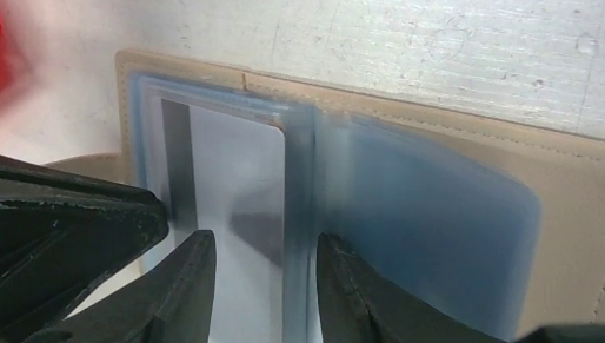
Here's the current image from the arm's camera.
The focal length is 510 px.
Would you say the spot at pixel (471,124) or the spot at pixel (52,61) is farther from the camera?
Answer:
The spot at pixel (52,61)
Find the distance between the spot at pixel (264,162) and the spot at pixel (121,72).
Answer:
~7 cm
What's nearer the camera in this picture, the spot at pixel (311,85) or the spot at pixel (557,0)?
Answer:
The spot at pixel (557,0)
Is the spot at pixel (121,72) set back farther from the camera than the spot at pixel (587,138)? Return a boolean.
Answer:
True
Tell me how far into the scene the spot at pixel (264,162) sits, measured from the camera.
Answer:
~14 cm
